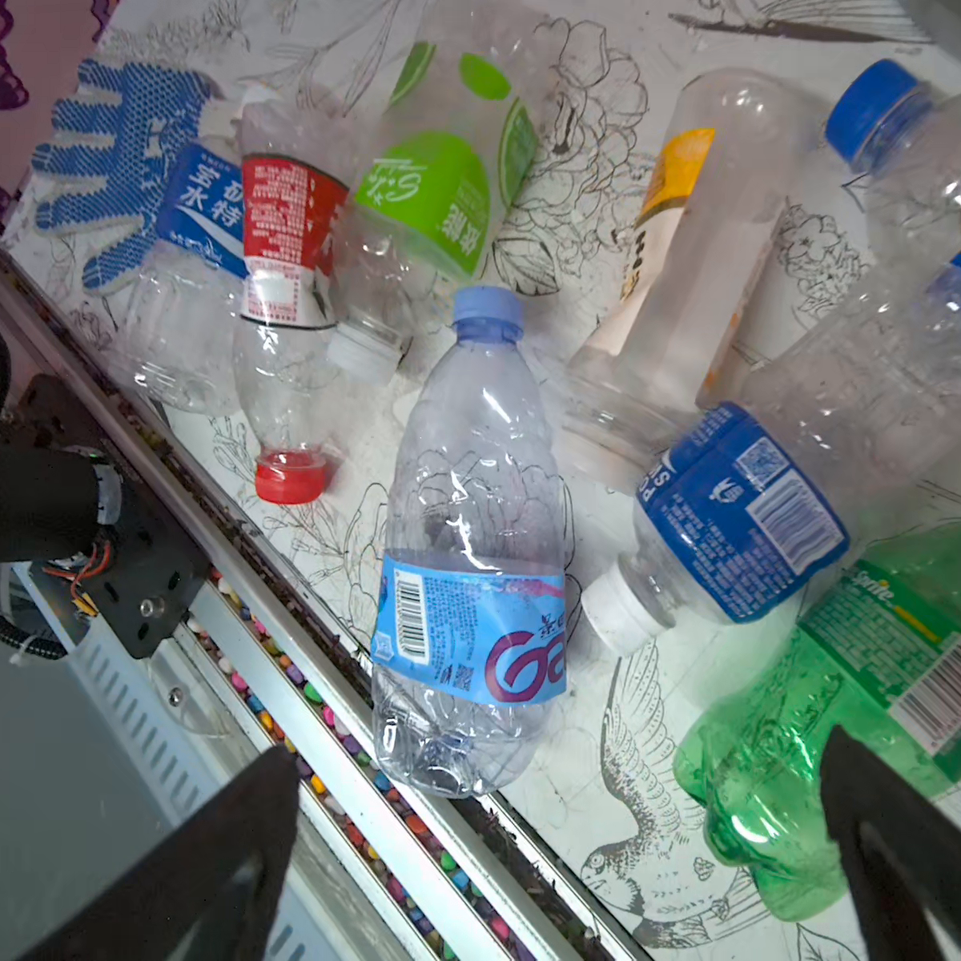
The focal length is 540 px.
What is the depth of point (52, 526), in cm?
30.2
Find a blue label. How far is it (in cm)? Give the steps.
Position in the image: (730, 502)
Opposite edges: (684, 563), (795, 467)
Size in pixels = √((795 − 684)² + (563 − 467)²) = 147 px
Actual size ≈ 4.5 cm
Depth = focal length × actual size / size in pixels = 540 × 4.5 / 147 = 16.5 cm
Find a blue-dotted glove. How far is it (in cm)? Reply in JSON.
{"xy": [154, 118], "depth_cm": 36.0}
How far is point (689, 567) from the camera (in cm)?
17.8
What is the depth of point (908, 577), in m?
0.170
